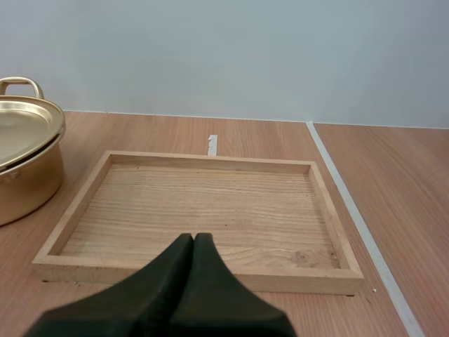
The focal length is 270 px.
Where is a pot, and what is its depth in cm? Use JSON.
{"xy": [31, 121], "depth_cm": 29.1}
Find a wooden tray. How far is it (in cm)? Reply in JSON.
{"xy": [269, 213], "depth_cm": 28.5}
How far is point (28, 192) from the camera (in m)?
0.260
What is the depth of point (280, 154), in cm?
38.9
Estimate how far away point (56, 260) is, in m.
0.212
